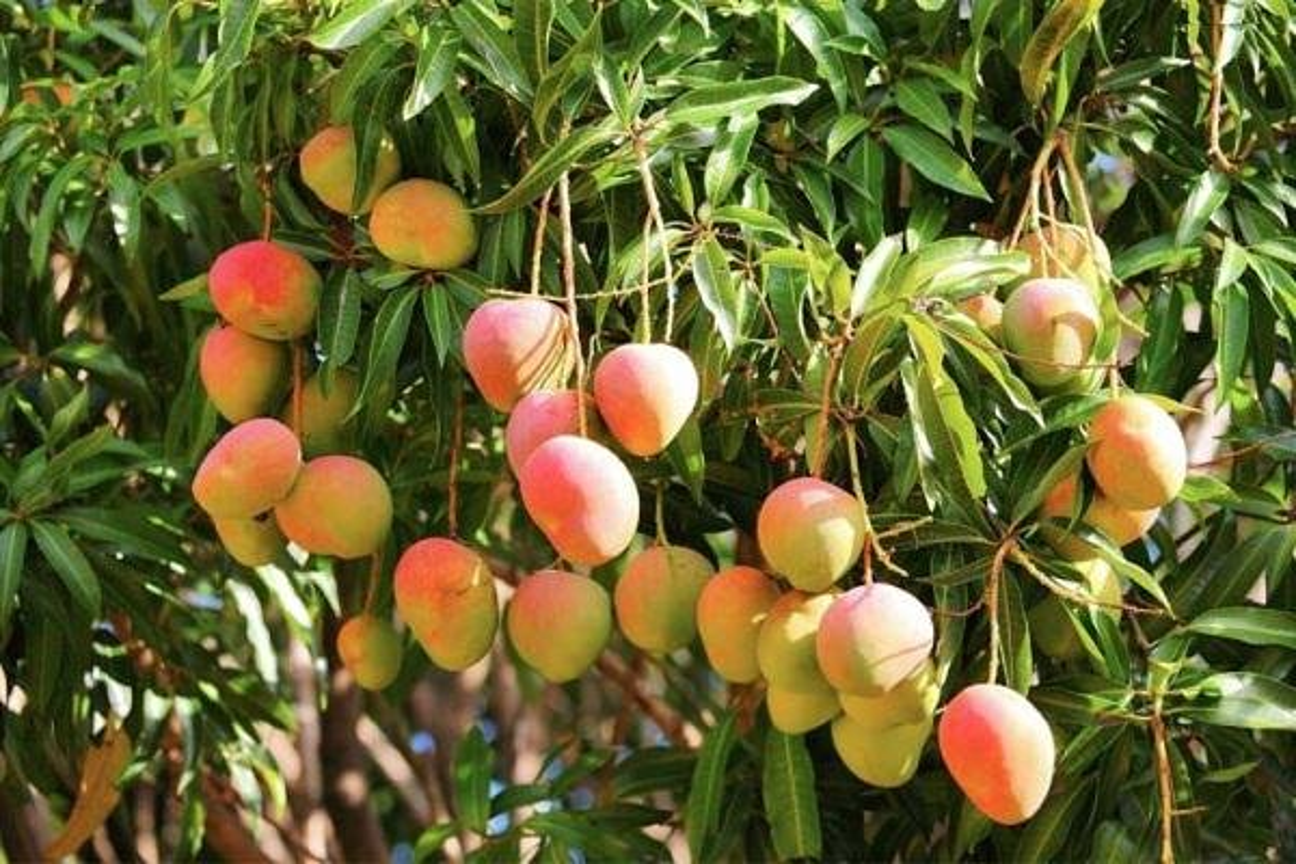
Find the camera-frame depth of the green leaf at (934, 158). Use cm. 277.7 centimetres
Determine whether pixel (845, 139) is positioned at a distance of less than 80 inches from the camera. no
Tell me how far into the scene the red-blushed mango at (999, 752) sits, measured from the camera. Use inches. 91.6 inches
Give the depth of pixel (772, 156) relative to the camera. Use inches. 110.0 inches
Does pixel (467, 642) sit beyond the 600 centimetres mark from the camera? no
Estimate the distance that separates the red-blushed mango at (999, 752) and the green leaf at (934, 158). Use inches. 24.7 inches
